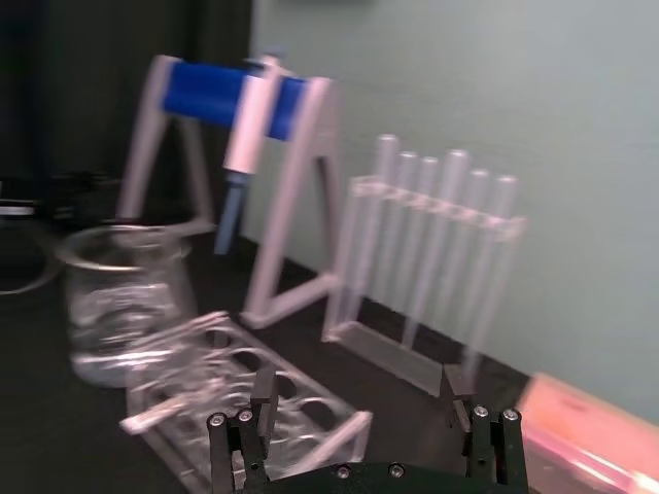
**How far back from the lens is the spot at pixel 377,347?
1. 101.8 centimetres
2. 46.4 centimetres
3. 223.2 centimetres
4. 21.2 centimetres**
2

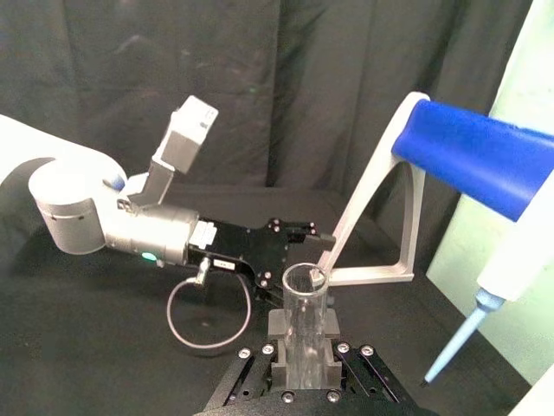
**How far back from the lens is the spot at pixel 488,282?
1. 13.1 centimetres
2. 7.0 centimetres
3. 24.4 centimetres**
3

